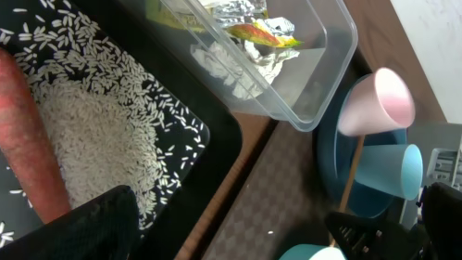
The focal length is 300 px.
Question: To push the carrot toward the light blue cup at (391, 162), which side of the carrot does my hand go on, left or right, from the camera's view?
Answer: Left

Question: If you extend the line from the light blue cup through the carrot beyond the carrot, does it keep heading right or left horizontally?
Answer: Left

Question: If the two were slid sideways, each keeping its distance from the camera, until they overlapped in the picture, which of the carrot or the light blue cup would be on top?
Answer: The carrot

